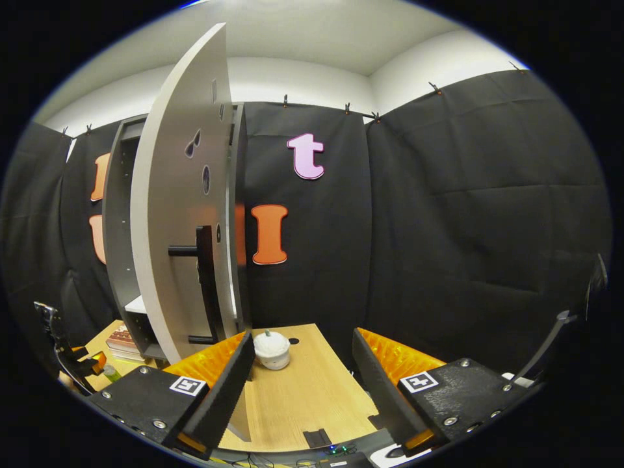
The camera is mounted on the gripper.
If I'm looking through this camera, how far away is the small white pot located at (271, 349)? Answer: 0.537 m
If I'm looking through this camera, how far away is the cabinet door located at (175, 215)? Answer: 0.144 m
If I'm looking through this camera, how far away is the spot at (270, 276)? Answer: 0.949 m
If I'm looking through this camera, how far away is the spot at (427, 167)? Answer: 0.778 m
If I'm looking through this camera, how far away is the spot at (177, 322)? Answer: 0.119 m
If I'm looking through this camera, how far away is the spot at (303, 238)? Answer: 0.990 m
